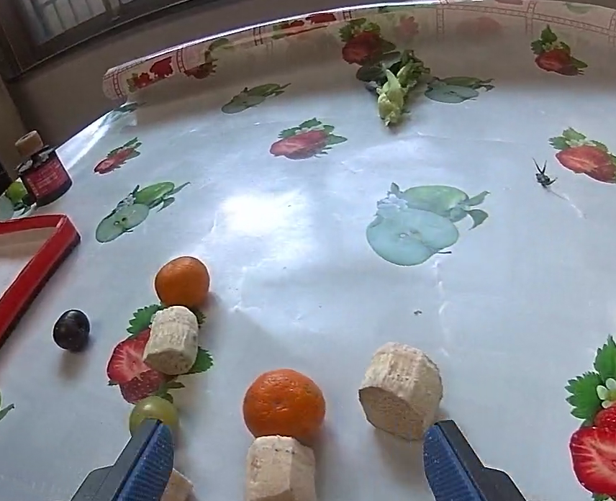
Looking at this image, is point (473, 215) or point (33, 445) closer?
point (33, 445)

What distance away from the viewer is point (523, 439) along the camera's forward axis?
0.165 meters

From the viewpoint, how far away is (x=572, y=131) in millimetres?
356

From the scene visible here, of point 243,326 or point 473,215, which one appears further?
point 473,215

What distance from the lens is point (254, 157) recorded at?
16.69 inches

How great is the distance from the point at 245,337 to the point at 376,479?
0.114 metres

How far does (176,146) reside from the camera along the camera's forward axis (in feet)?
1.653

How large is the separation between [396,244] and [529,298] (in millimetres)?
92

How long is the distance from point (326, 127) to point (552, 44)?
1.162ft

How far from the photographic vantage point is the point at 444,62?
1.722 feet

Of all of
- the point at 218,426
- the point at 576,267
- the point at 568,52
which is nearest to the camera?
the point at 218,426

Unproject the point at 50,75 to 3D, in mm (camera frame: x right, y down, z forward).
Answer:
(-1187, -863, 1715)

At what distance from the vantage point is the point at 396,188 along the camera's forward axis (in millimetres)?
330

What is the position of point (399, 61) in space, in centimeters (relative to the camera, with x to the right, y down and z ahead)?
(10.5, -22.2, 47.7)

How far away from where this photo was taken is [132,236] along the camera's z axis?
14.45 inches

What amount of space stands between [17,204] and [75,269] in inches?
10.26

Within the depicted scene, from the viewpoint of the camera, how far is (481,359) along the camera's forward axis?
202 mm

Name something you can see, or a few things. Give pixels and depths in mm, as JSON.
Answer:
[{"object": "orange", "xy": [285, 402], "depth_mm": 177}, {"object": "tan corn chunk", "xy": [281, 477], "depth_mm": 152}]
